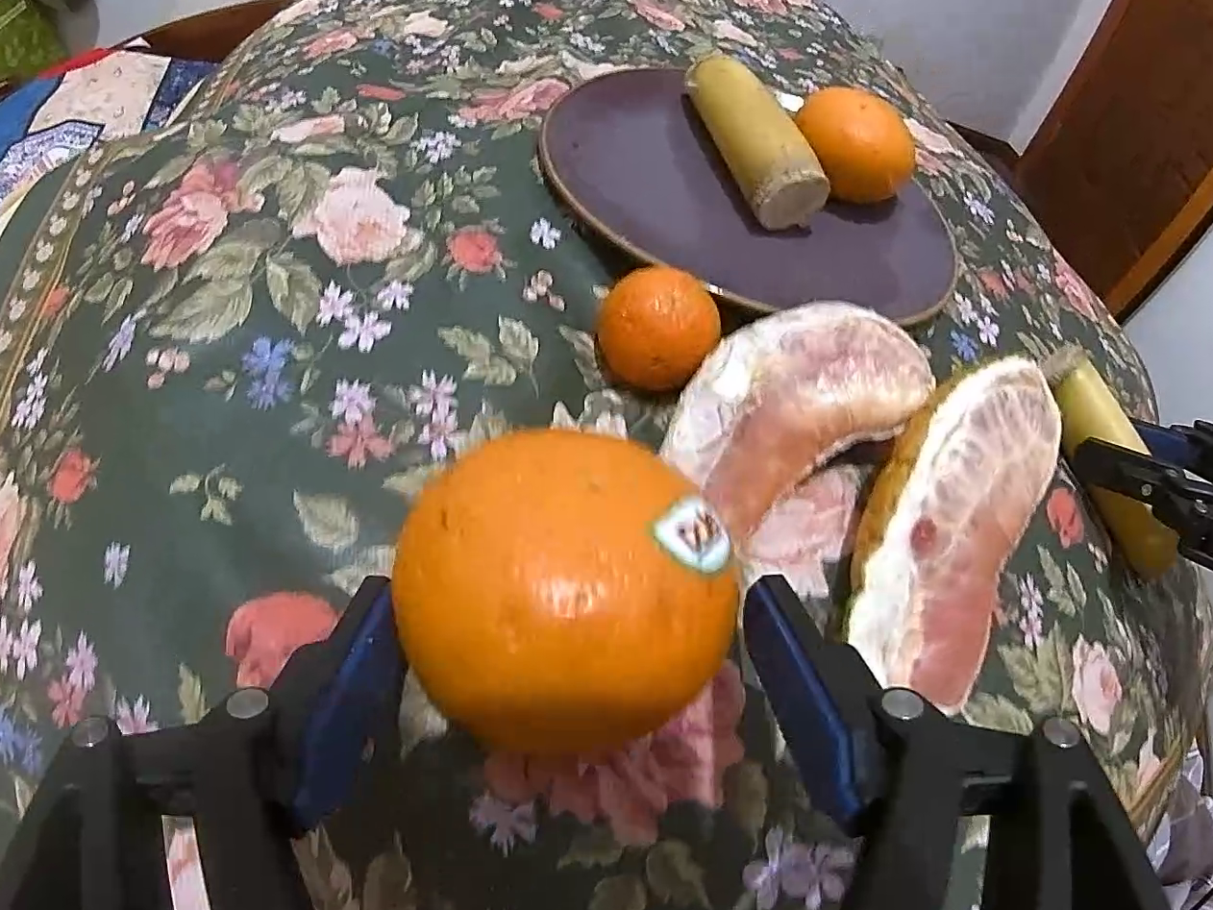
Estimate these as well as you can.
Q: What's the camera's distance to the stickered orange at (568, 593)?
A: Its depth is about 8.4 cm.
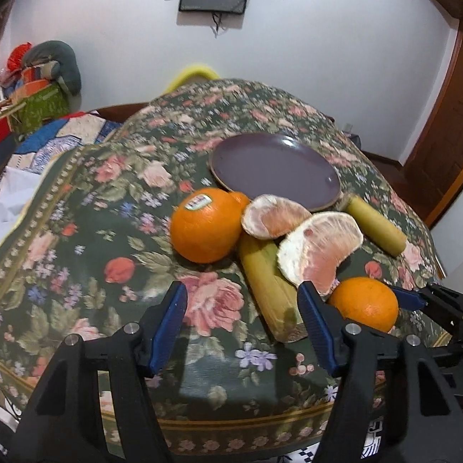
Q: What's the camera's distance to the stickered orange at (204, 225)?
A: Its depth is about 16.3 cm.
